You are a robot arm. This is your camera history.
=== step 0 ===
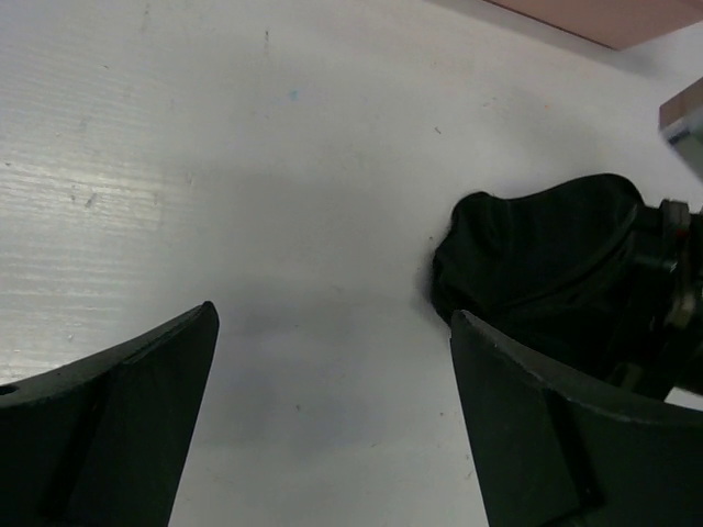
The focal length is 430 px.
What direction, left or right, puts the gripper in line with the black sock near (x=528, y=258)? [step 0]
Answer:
right
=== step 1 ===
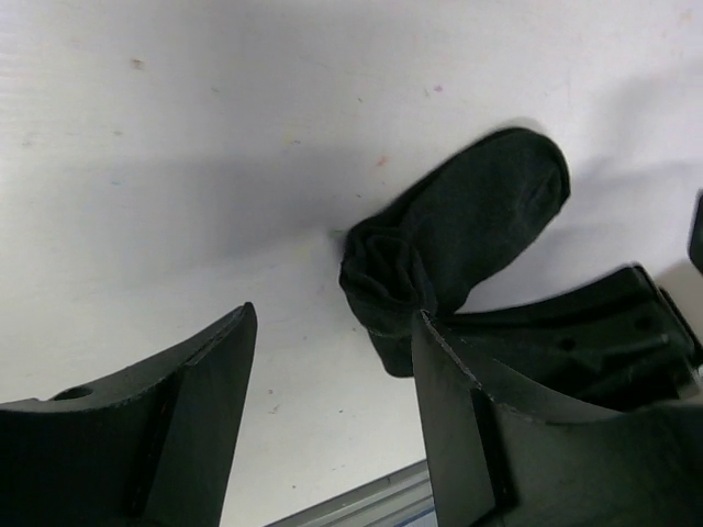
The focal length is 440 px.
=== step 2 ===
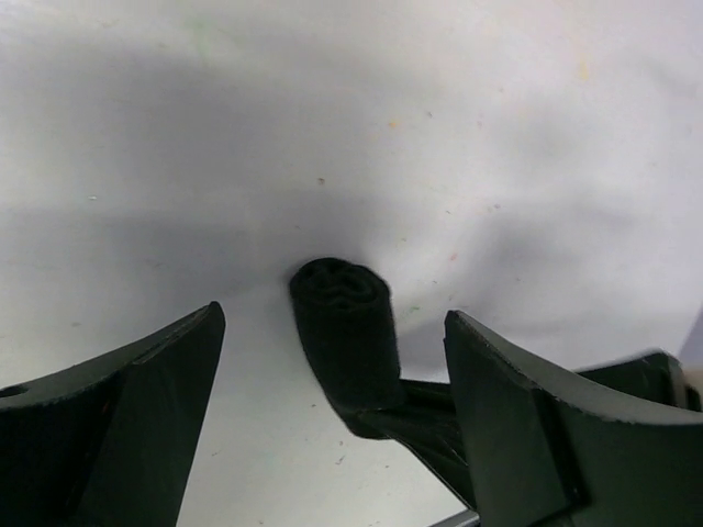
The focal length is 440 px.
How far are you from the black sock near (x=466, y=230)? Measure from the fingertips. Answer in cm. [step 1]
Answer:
11.8
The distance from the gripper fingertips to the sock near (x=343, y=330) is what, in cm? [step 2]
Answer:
4.2
